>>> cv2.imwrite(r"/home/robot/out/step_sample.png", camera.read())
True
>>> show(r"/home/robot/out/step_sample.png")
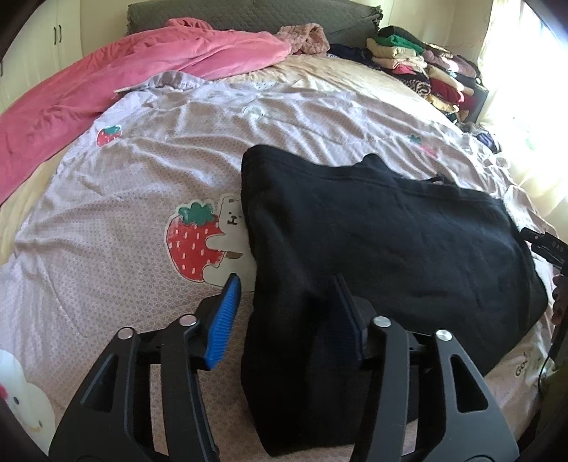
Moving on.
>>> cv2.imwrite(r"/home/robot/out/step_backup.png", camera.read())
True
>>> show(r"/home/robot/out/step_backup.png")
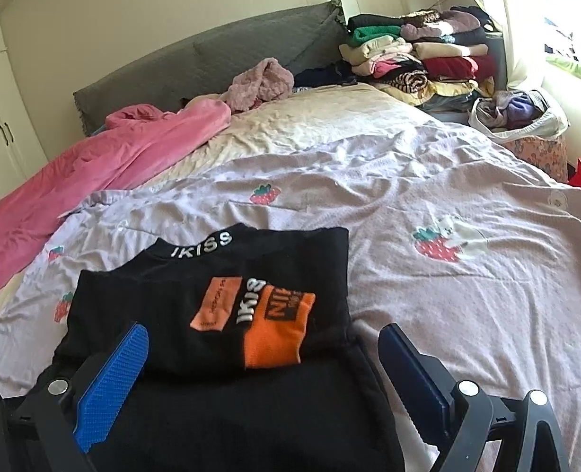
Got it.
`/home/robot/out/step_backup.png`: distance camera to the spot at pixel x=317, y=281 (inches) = 12
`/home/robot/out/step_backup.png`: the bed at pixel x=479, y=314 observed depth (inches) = 8
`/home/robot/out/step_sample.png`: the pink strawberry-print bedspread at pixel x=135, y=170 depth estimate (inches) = 8
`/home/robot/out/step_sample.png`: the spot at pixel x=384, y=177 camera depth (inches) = 8
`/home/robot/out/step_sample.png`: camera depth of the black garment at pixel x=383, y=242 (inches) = 6
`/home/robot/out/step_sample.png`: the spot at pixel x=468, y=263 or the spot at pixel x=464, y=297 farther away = spot at pixel x=468, y=263
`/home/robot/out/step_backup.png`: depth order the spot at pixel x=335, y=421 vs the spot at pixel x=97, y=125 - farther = spot at pixel x=97, y=125
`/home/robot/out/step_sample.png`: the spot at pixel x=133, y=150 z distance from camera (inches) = 9
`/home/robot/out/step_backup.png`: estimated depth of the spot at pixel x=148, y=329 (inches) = 11
